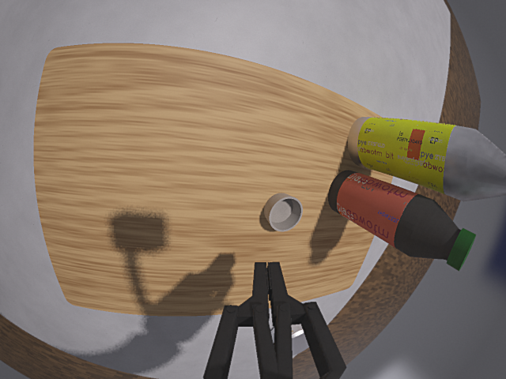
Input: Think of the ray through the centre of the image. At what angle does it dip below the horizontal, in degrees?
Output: 64°.
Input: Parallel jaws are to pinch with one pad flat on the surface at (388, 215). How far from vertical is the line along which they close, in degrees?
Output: 90°.
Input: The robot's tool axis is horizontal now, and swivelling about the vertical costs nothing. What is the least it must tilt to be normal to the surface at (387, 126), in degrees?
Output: 0°.
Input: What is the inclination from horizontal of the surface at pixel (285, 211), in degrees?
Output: 0°.
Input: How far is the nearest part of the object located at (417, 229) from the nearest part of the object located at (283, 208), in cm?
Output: 4.3 cm.
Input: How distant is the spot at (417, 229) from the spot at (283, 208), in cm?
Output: 12.3 cm.
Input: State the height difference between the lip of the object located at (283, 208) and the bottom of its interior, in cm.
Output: 1.4 cm.
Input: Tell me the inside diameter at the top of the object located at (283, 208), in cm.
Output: 3.1 cm.
